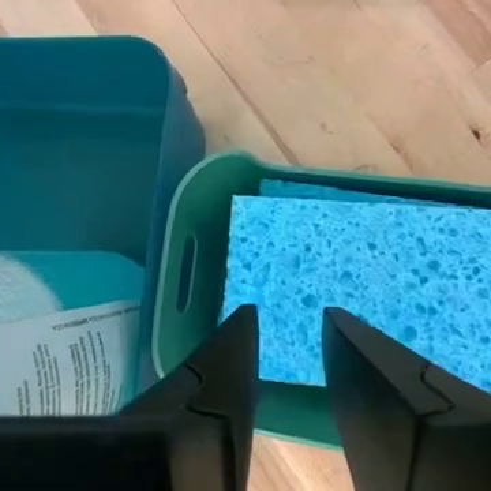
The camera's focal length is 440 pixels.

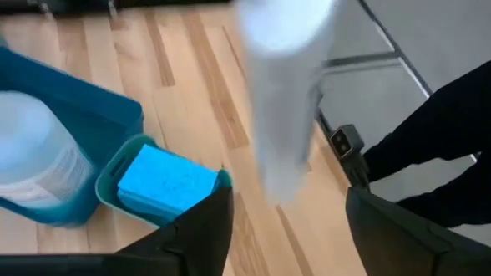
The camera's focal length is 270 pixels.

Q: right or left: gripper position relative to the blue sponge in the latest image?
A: Right
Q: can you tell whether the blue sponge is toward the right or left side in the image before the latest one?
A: Right
